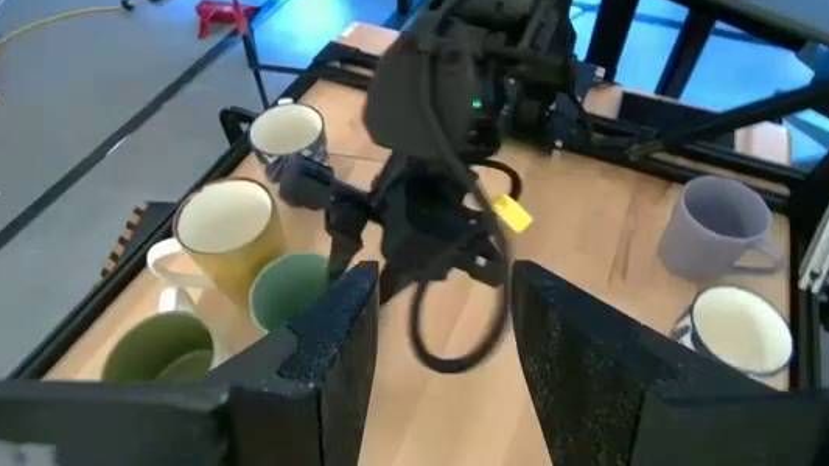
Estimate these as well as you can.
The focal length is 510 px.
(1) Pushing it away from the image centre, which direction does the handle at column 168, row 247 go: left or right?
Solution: Left.
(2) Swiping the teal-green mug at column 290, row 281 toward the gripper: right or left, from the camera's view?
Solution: Right.
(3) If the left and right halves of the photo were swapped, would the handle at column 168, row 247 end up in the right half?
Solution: Yes.
